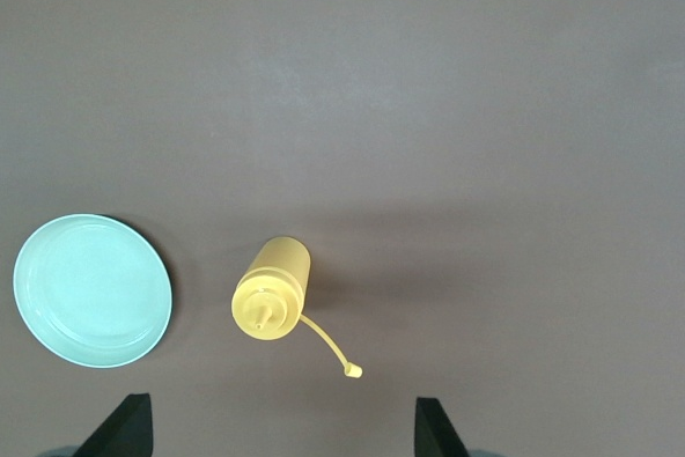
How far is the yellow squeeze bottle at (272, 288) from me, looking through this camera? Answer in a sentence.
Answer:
Relative to the camera, the yellow squeeze bottle at (272, 288) sits at a depth of 39.1 cm.
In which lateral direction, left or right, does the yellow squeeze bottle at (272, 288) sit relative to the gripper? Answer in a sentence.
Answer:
To bring the tool in line with the yellow squeeze bottle at (272, 288), nudge it left.
